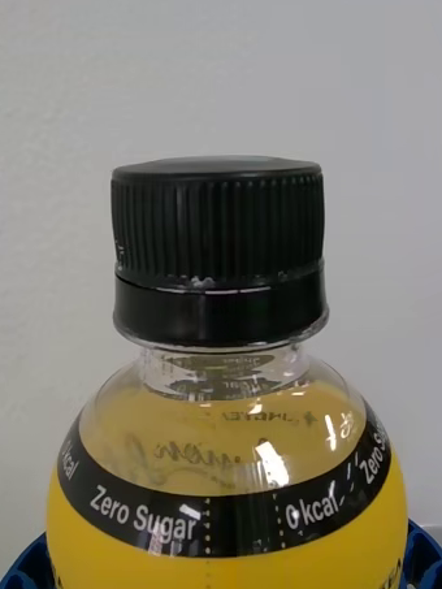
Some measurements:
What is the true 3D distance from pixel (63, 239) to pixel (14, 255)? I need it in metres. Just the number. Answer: 0.019
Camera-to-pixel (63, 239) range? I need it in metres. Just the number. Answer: 0.198
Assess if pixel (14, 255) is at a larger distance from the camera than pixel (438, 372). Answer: no
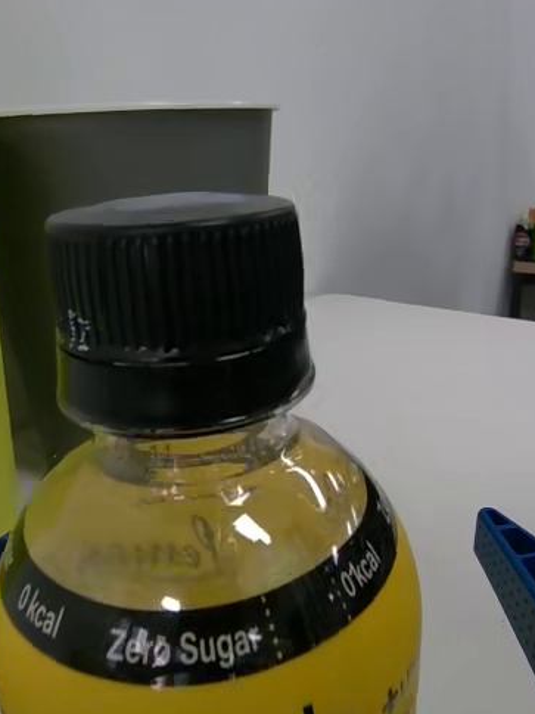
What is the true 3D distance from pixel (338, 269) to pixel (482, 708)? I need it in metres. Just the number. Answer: 0.661
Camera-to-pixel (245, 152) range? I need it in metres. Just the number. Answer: 0.324
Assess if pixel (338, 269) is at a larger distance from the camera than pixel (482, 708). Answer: yes
